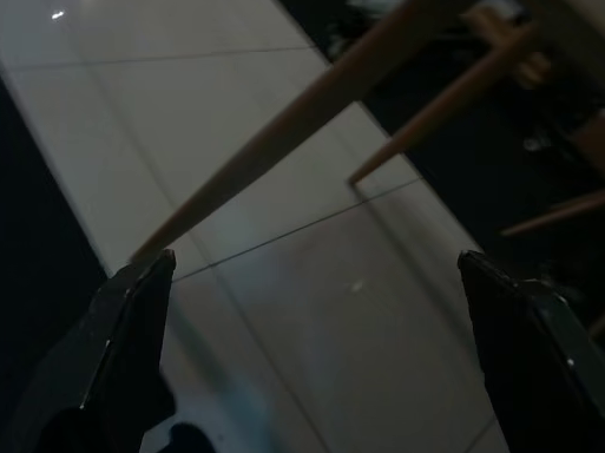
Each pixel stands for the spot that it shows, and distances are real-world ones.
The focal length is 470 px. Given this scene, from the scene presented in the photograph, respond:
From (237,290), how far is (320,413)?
25.6 centimetres

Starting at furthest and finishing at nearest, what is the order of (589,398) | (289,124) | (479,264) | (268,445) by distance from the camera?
(268,445), (289,124), (479,264), (589,398)

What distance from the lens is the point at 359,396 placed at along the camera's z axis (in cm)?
86.9

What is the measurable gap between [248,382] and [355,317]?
0.262 m

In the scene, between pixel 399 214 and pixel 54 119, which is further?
pixel 399 214

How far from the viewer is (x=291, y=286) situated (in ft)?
2.997

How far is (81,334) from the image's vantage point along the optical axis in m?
0.074

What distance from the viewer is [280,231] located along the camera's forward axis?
96.3 cm

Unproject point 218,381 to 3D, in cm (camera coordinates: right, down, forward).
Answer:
(-13.4, 25.0, 76.6)

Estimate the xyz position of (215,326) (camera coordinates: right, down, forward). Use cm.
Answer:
(-14.6, 16.9, 80.7)

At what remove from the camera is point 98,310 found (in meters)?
0.078

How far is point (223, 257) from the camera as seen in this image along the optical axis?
2.877 ft

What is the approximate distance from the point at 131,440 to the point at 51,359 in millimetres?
19

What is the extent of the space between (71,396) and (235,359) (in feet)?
2.504

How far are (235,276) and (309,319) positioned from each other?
162mm

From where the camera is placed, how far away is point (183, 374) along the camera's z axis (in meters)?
0.744

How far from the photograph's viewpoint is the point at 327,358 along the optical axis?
0.878m

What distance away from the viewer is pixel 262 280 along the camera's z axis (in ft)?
2.922

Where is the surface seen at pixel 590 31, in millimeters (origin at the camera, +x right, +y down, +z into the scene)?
(170, -115, 283)

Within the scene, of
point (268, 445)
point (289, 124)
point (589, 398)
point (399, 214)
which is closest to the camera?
point (589, 398)

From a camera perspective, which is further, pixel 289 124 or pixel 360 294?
pixel 360 294

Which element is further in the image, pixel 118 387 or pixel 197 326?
pixel 197 326

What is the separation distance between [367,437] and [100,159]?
69.0 cm
